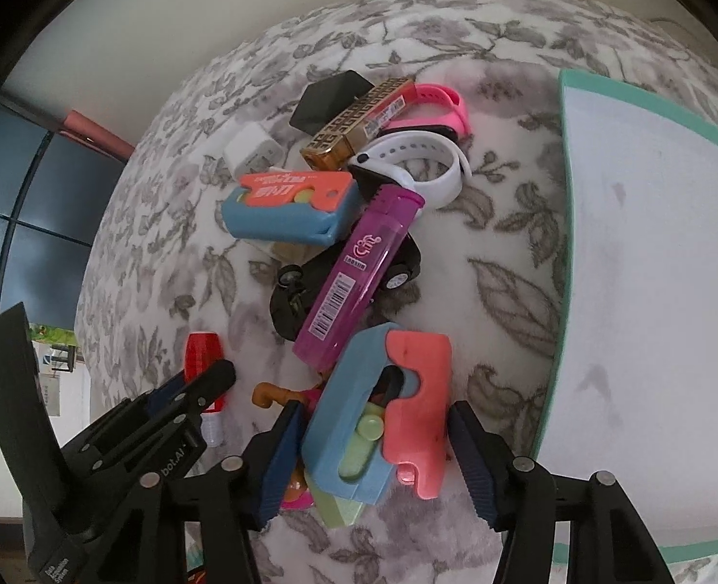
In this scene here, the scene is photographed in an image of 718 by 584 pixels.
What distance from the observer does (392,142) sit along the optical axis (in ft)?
0.481

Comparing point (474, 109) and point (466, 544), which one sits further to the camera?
point (474, 109)

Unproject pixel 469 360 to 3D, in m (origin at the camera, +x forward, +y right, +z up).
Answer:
(0.119, 0.048, -0.029)

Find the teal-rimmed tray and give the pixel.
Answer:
[643, 309]

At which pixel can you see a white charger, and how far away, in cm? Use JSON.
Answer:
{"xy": [251, 151], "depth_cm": 18.9}

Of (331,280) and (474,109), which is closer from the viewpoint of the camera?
(331,280)

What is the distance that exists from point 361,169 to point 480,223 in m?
0.061

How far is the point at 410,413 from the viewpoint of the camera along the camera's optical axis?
101 millimetres

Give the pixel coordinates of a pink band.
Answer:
(442, 112)

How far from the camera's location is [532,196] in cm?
12.4

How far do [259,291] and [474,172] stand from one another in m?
0.143

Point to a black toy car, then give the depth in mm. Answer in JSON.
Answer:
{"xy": [292, 296], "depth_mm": 137}

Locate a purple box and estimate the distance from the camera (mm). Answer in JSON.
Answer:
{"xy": [359, 272], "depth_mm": 111}

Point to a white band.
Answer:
(417,168)

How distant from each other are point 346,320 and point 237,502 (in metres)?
0.073

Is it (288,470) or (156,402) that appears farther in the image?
(156,402)

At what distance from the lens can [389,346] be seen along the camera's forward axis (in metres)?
0.107

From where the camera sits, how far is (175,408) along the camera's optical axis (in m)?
0.121

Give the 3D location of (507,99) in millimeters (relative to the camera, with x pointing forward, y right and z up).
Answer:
(140, 89, 124)

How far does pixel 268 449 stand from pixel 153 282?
0.869 ft

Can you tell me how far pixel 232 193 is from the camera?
145 millimetres

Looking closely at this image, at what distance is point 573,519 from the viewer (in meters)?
0.047

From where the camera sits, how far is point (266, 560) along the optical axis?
130 mm
